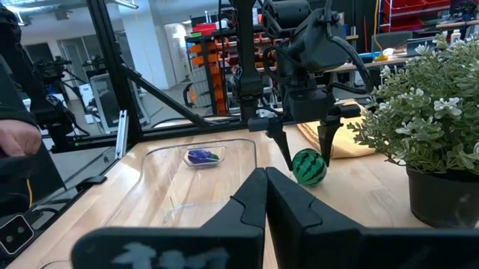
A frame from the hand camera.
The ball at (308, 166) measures 5.5 cm across.
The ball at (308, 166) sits 39.3 cm from the camera.
